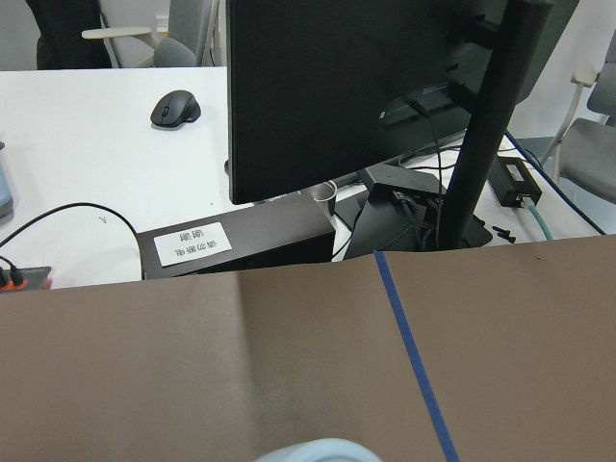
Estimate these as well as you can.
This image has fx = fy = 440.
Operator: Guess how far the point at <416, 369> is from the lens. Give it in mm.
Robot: 384 mm.
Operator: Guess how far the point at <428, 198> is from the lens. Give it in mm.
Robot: 652 mm.
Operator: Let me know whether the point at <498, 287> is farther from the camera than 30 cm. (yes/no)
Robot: Yes.
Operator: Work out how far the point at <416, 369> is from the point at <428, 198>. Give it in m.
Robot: 0.326 m.
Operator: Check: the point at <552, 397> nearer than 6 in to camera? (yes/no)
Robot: No.
